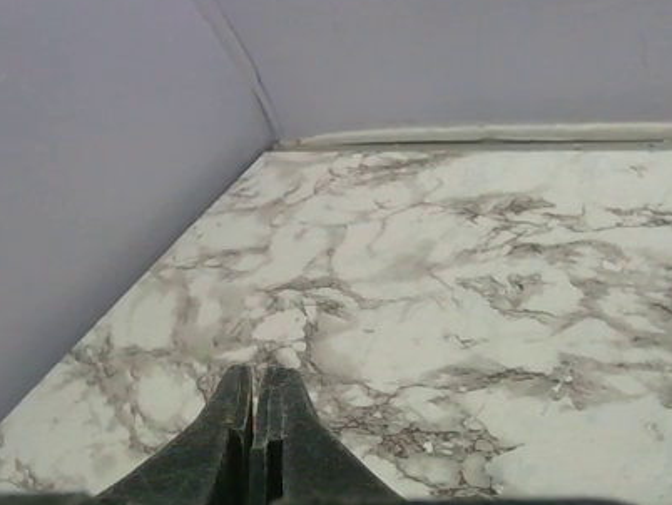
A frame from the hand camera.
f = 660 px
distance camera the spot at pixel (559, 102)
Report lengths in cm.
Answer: 61.7 cm
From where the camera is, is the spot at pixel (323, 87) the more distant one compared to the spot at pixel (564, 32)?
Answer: yes
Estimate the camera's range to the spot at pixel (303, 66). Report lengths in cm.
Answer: 78.9 cm
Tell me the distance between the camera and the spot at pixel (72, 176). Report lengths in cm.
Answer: 72.0 cm
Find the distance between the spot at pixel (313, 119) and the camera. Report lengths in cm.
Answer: 85.0 cm
